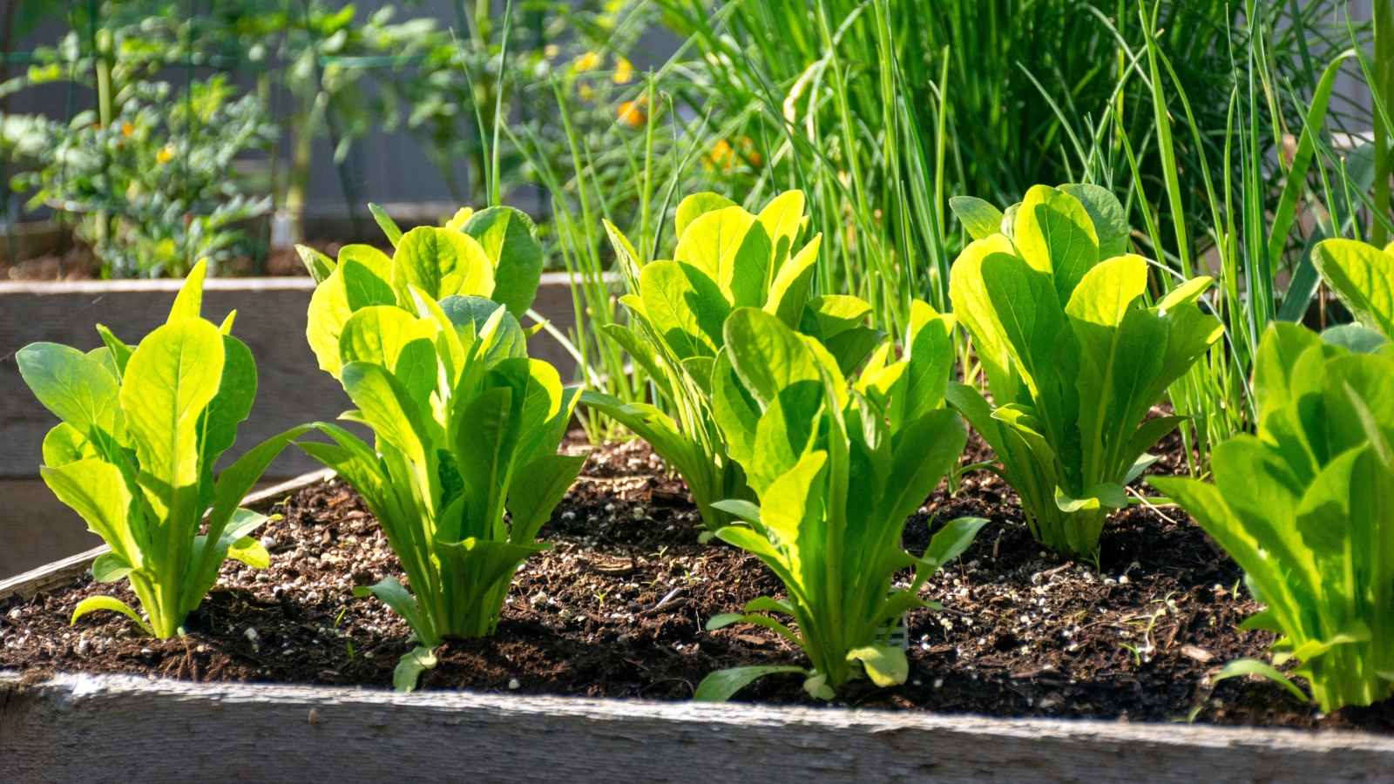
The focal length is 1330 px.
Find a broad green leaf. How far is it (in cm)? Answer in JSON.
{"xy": [171, 410], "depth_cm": 63.2}
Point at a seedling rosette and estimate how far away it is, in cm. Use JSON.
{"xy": [446, 413], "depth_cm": 62.6}
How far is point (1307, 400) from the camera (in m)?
0.532
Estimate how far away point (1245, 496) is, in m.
0.539
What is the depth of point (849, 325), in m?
0.726
